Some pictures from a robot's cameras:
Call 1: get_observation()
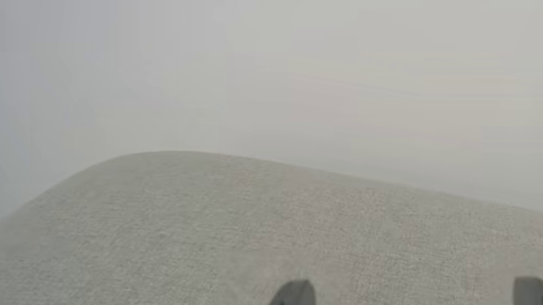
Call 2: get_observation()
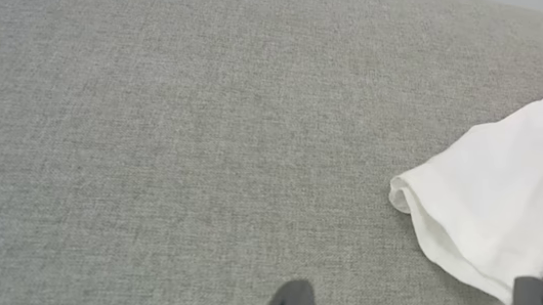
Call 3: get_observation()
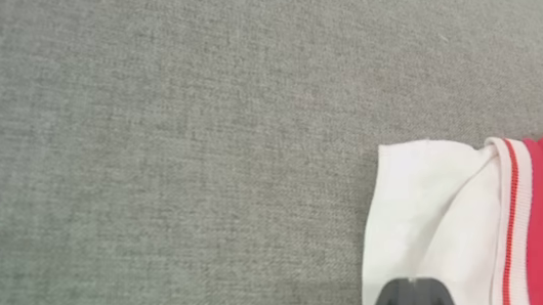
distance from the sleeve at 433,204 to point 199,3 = 11 cm.
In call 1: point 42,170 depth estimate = 84 cm.
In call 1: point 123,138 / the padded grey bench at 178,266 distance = 46 cm.
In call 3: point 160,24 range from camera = 18 cm.
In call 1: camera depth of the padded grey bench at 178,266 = 33 cm.
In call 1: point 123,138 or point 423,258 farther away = Point 123,138.
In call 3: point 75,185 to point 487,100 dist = 16 cm.
